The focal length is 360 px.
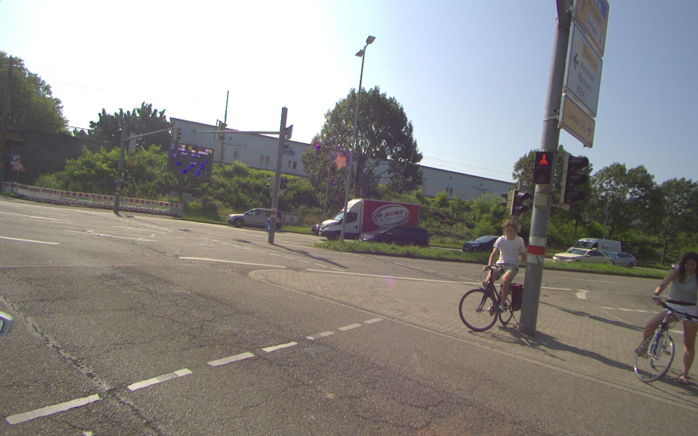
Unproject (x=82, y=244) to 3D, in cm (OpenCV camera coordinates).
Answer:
(-737, 44, 986)

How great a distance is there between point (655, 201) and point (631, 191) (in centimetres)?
551

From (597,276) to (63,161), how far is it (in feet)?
156

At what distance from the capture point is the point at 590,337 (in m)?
6.80

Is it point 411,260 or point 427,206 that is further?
point 427,206

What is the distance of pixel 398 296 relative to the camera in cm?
839

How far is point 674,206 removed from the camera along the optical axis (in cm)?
4795

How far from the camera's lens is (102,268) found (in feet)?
23.1

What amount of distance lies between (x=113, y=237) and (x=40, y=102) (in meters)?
73.5

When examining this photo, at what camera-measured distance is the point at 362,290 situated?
335 inches

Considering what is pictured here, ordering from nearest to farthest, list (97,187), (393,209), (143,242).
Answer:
(143,242), (393,209), (97,187)

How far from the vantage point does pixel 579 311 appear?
969 cm

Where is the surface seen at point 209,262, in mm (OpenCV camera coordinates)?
(-3788, 891, 9606)

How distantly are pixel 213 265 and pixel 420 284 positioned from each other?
5851mm

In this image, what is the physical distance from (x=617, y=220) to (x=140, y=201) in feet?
175

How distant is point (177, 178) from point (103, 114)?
27963 millimetres

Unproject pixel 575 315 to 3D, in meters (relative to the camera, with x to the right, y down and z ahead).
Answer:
(5.62, 2.11, 8.98)

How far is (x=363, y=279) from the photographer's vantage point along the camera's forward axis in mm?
10054

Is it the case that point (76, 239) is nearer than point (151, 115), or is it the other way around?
point (76, 239)

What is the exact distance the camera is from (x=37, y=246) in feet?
28.1

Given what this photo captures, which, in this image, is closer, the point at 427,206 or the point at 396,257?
the point at 396,257

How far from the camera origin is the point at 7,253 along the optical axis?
7.34 metres

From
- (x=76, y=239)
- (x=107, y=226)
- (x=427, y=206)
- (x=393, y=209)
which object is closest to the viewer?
(x=76, y=239)
